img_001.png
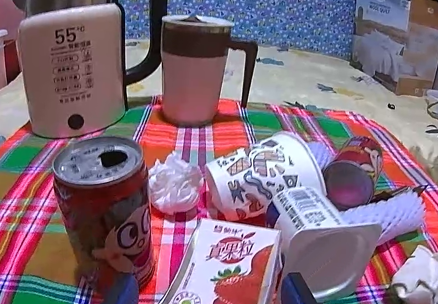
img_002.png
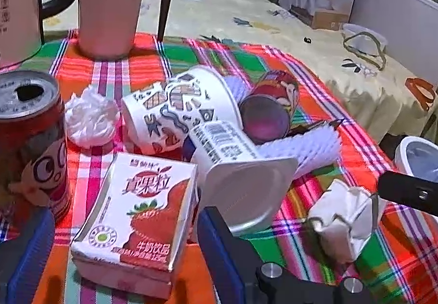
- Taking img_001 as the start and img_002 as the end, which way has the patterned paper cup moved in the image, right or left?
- Left.
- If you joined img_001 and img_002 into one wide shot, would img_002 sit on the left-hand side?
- No.
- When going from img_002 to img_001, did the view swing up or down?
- Up.
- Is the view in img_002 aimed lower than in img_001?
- Yes.
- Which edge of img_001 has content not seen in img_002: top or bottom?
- Top.
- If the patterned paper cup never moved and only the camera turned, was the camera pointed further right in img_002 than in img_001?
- Yes.
